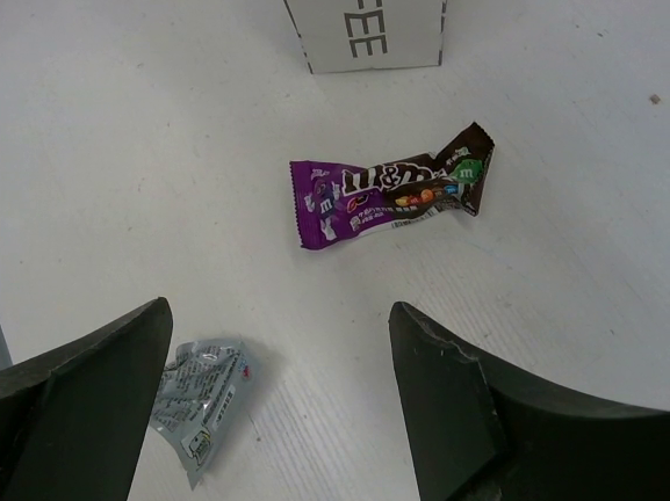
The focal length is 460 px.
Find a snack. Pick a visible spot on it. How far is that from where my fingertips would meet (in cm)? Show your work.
Where the fingertips would meet: at (279, 312), depth ≈ 14.9 cm
Snack: at (346, 202), depth ≈ 28.2 cm
Ahead = object depth − fingertip depth = 28.2 − 14.9 = 13.3 cm
Right of the fingertips ≈ 3.6 cm
Down from the fingertips ≈ -5.4 cm
Straight-line distance = √(ahead² + right² + down²) = √(13.3² + 3.6² + (-5.4)²) = 14.8 cm
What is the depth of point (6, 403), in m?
0.067
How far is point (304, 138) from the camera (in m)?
0.332
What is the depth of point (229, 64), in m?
0.361
